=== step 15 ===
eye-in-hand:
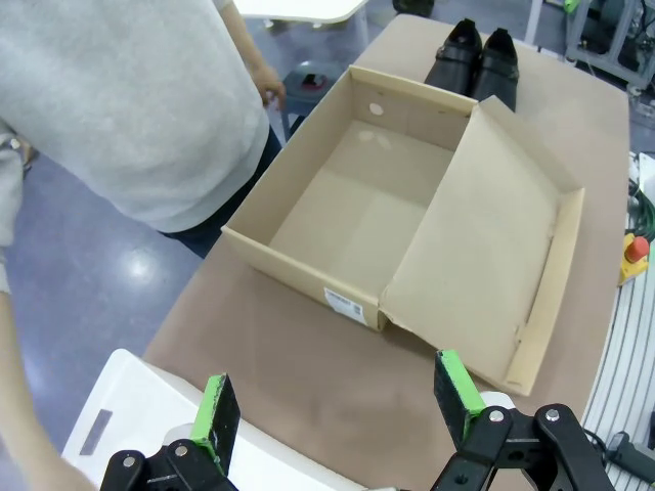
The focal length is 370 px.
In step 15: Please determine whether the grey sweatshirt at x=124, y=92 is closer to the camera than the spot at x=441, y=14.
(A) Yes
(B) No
(A)
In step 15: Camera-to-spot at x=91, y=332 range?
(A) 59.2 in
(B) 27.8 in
(A)
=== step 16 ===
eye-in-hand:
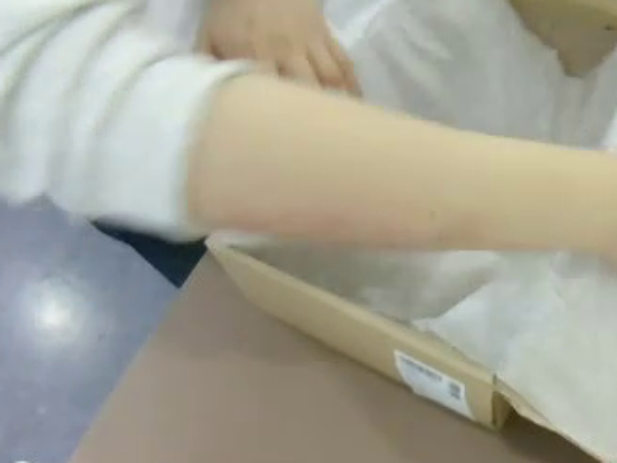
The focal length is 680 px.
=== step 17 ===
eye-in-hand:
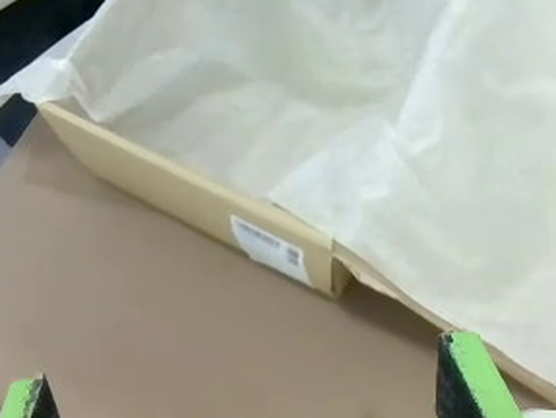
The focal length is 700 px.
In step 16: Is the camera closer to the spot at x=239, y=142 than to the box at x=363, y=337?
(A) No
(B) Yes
(B)
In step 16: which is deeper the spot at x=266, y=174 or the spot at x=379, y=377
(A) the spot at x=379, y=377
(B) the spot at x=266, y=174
(A)
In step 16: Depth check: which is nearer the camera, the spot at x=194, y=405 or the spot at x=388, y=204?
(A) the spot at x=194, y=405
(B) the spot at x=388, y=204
(B)
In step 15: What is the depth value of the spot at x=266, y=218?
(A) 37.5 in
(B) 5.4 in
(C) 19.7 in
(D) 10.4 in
(C)
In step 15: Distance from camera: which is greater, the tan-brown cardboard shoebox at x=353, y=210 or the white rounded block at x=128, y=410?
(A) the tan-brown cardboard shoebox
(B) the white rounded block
(A)
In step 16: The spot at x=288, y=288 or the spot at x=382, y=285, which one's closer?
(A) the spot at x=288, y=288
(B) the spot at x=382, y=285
(A)
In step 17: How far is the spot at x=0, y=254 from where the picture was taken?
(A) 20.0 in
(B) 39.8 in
(A)
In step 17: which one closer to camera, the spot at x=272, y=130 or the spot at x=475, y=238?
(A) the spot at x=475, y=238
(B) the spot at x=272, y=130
(A)
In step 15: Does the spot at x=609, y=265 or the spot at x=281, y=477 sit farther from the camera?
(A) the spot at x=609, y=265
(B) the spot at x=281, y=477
(A)
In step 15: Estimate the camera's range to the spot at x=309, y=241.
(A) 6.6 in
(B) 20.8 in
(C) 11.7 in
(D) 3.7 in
(B)
